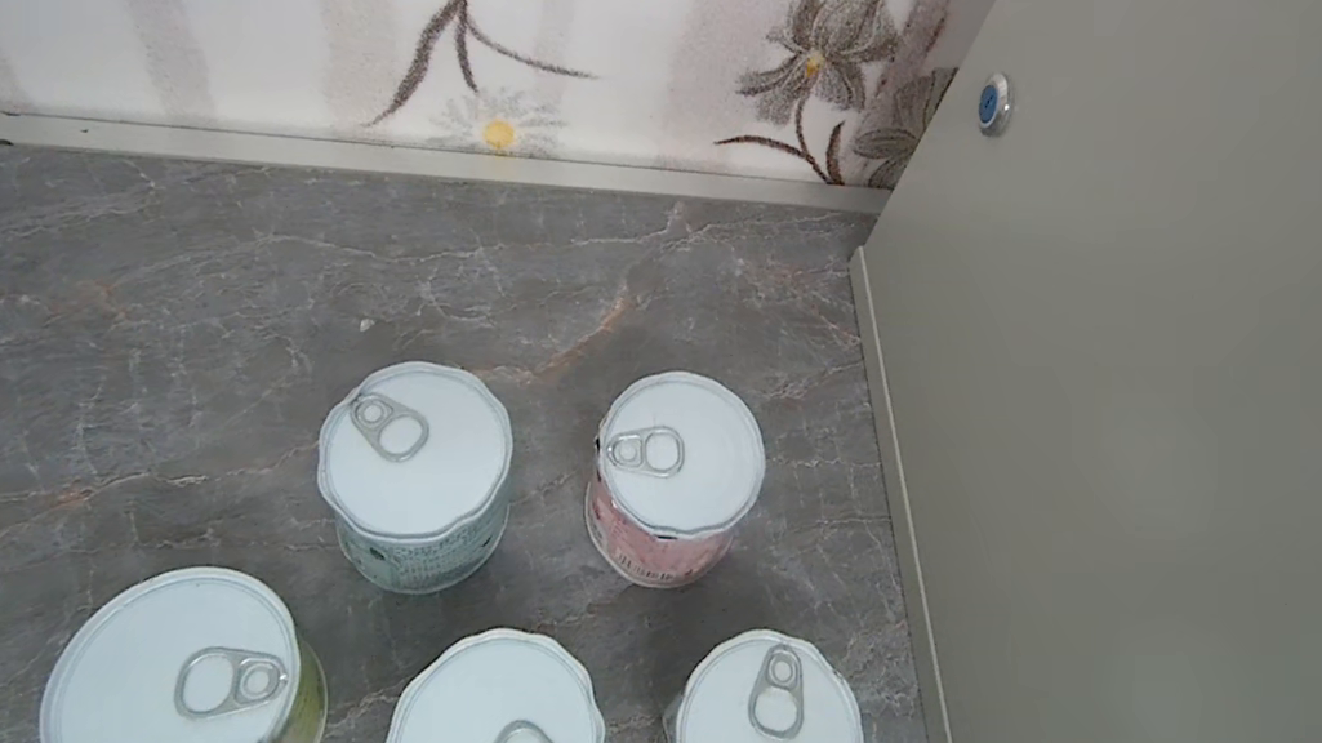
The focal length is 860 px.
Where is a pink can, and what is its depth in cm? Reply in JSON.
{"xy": [675, 484], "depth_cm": 37.5}
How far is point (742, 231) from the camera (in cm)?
54.1
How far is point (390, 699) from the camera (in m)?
0.357
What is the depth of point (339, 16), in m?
0.465
